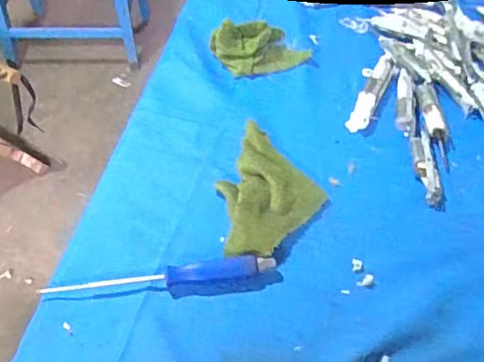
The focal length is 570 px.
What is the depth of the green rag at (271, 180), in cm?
52.2
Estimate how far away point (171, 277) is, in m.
0.455
